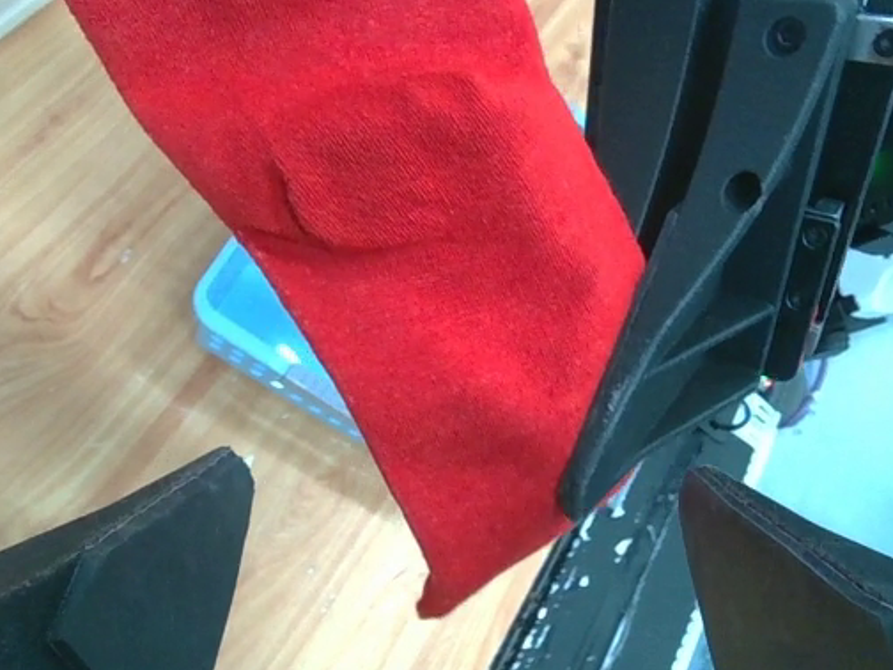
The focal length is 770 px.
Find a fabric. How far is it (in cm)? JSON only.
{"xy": [326, 71], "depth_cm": 14.0}
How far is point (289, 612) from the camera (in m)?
0.470
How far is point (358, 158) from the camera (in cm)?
14.3
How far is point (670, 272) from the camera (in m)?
0.169
